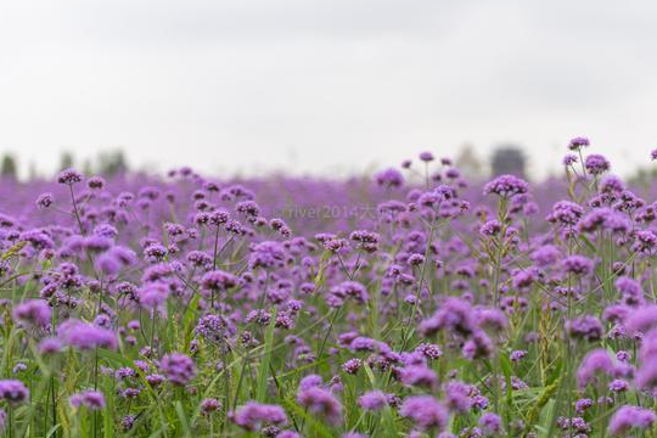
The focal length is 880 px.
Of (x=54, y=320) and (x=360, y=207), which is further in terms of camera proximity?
(x=360, y=207)

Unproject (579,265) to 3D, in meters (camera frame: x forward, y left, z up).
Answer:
(3.25, -0.93, -0.17)

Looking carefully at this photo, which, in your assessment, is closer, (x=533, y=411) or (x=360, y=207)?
(x=533, y=411)

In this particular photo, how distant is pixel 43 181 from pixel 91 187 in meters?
14.1

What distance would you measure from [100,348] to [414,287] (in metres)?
3.26

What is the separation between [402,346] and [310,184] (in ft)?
44.5

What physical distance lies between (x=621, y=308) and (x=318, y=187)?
47.5ft

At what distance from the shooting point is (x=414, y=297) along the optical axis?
5636 mm

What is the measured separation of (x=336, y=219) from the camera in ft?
41.2

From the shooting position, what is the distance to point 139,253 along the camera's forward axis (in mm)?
9321

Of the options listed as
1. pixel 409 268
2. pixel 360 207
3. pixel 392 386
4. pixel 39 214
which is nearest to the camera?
pixel 392 386

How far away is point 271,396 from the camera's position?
5108 millimetres

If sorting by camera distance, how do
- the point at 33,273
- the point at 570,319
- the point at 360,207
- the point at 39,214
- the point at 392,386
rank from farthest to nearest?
1. the point at 39,214
2. the point at 360,207
3. the point at 392,386
4. the point at 33,273
5. the point at 570,319

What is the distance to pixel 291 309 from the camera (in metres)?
5.14

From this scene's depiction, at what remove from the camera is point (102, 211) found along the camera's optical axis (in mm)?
7170

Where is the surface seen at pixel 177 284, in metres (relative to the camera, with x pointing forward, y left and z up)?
(4.05, 0.70, -0.30)

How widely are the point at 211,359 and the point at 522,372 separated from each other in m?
2.37

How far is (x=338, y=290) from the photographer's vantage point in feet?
13.4

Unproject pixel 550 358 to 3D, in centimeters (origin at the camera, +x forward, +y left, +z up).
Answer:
(575, -146, -91)

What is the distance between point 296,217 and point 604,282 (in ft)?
23.7

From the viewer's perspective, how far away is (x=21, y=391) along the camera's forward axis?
3.18 m

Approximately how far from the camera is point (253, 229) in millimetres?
6528

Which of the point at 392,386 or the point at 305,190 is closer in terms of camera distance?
the point at 392,386
